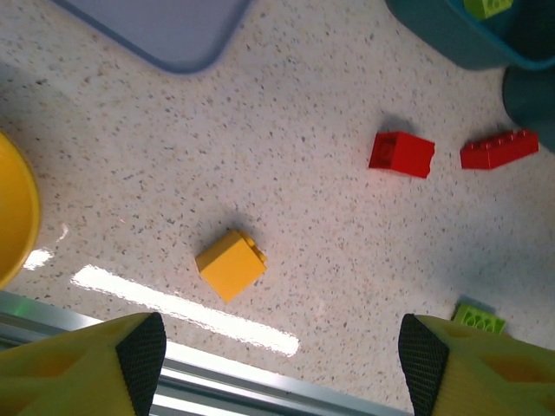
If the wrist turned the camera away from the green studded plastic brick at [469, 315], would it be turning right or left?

Left.

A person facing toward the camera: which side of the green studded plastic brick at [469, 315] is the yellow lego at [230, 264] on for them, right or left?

Right.

